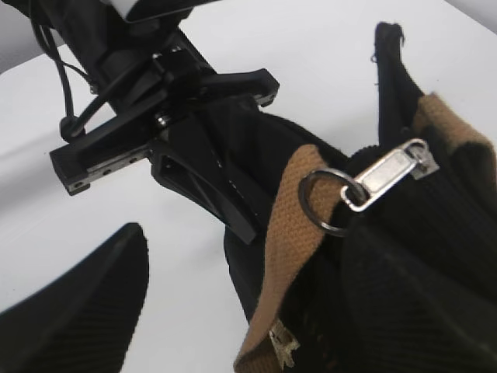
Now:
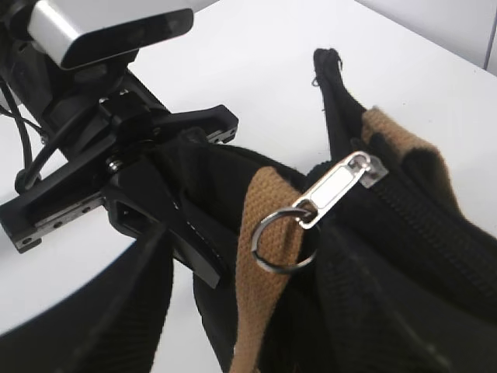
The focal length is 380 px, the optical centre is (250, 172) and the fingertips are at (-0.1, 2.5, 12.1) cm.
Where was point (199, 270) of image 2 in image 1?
[234, 226]
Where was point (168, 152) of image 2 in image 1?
[215, 113]
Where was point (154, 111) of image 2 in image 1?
[204, 70]
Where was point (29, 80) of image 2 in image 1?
[81, 28]
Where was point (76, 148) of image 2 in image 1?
[128, 101]
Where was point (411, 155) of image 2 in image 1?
[464, 148]
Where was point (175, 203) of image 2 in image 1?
[219, 161]
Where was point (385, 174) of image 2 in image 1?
[436, 168]
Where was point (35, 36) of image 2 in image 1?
out of view
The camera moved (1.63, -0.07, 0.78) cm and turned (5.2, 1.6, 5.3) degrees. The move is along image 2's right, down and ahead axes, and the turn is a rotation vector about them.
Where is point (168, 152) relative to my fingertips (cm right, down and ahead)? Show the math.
In image 1: (215, 113)
Lens distortion: small
With the camera's turn undone = (215, 113) rotated by (-5.2, -1.6, -5.3) degrees = (201, 152)
Parallax in x = 201 − 168 = 33 px
Pixels from centre = 201 − 250 = -49 px
Depth = (focal length × move right − pixels from centre × move ahead) ÷ parallax = (380 × 1.63 − (-49) × 0.78) ÷ 33 = (619.4 − (-38.22)) ÷ 33 = 657.62 ÷ 33 = 19.9 cm
Right of the camera = (x − centre x) × depth ÷ focal length = (168 − 250) × 19.9 ÷ 380 = -4.3 cm
Down from the camera = (y − centre y) × depth ÷ focal length = (152 − 172) × 19.9 ÷ 380 = -1.0 cm
From the fingertips = (right, down, depth) − fingertips = (-4.3, -1.0, 19.9) − (-0.1, 2.5, 12.1) = (-4.2, -3.5, 7.8) cm
Would the fingertips close on that exact spot? no
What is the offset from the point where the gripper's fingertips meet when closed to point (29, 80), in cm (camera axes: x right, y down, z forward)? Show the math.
In image 1: (81, 28)
Lens distortion: small
With the camera's turn undone = (81, 28) rotated by (-5.2, -1.6, -5.3) degrees = (62, 81)
Parallax in x = 62 − 29 = 33 px
Pixels from centre = 62 − 250 = -188 px
Depth = (focal length × move right − pixels from centre × move ahead) ÷ parallax = (380 × 1.63 − (-188) × 0.78) ÷ 33 = (619.4 − (-146.64)) ÷ 33 = 766.04 ÷ 33 = 23.2 cm
Right of the camera ≈ -13.3 cm
Down from the camera ≈ -5.6 cm
From the fingertips = (right, down, depth) − fingertips = (-13.3, -5.6, 23.2) − (-0.1, 2.5, 12.1) = (-13.2, -8.1, 11.1) cm
Would the fingertips close on that exact spot? no
